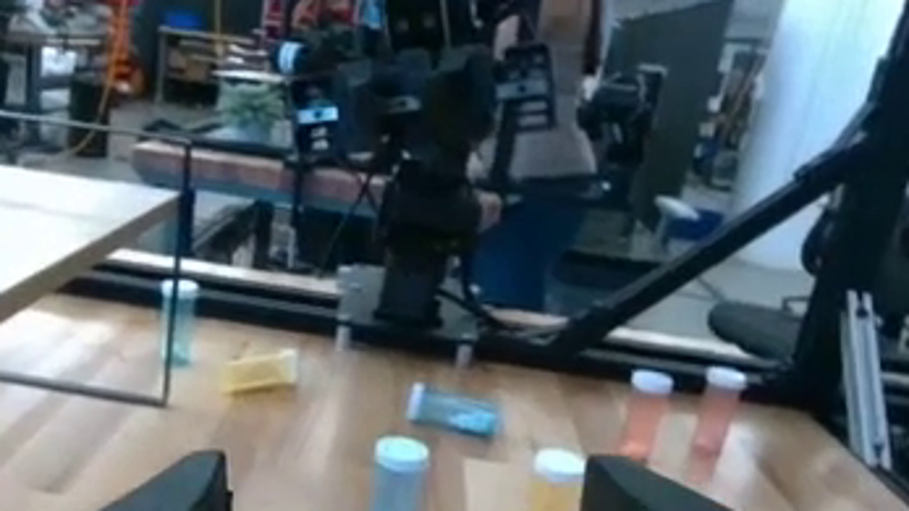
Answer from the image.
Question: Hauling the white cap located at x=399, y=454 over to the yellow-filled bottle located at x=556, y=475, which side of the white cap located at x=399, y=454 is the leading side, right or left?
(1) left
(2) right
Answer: (2)

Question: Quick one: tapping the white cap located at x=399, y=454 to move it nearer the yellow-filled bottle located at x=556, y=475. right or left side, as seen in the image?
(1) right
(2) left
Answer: (2)

